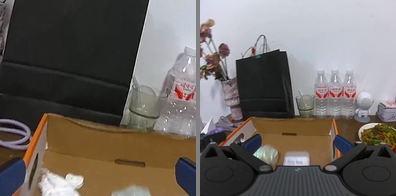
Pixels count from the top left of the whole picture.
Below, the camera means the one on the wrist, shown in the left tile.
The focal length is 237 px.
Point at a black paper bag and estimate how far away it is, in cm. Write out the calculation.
Position in the image: (70, 47)
Endpoints: (6, 40), (135, 65)
Span in pixels = √((135 - 6)² + (65 - 40)²) = 131 px
Real span ≈ 24.9 cm
Depth = focal length × real span / span in pixels = 237 × 24.9 / 131 = 45.0 cm
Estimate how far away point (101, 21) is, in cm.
42.2
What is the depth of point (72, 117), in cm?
46.8
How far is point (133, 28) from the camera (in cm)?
42.0
